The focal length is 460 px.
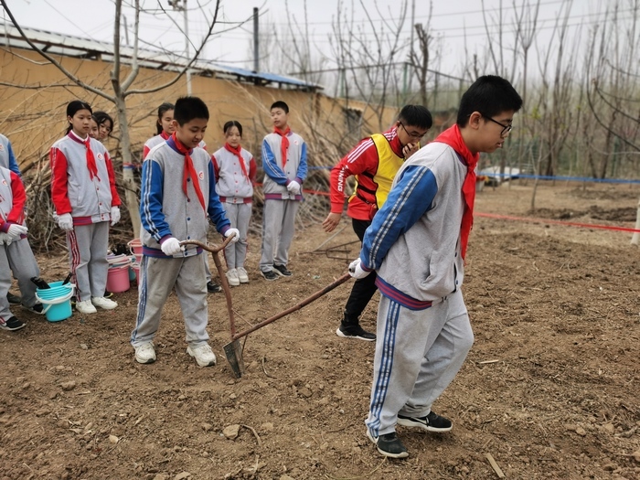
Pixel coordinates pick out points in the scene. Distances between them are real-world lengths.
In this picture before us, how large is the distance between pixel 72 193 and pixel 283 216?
7.16 ft

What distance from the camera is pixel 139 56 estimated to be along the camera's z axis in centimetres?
986

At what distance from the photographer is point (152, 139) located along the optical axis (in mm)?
4555

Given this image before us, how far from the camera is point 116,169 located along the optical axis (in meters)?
7.03

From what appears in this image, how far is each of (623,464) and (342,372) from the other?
1.59 m

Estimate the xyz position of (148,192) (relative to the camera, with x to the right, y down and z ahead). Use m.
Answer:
(-1.03, -0.29, 2.78)

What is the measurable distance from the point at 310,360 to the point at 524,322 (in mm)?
1864

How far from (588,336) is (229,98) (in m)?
9.66

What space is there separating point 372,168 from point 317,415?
176 centimetres

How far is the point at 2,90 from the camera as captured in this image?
6969 millimetres

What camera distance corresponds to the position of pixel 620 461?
2.26 meters

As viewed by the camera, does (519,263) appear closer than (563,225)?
Yes

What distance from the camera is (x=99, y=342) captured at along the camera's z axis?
352 centimetres

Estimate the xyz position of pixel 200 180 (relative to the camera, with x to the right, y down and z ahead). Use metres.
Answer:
(-0.77, -0.39, 3.01)

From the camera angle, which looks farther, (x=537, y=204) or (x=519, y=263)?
(x=537, y=204)

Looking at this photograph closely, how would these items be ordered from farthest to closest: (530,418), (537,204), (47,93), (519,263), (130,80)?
(537,204), (47,93), (519,263), (130,80), (530,418)

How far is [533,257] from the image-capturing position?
564cm

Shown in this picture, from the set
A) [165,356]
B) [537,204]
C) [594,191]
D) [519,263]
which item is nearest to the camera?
[165,356]

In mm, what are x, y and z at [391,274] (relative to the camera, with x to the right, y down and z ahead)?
(314, 152, 2029)

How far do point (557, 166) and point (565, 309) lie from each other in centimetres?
1370

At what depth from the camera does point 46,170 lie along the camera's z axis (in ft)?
20.5

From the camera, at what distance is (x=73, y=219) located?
3914mm

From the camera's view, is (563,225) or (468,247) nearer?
(468,247)
